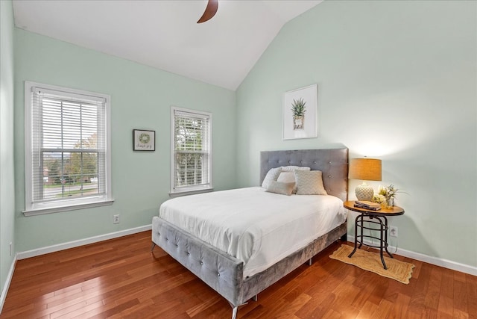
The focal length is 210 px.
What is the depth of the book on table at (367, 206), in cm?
246.9
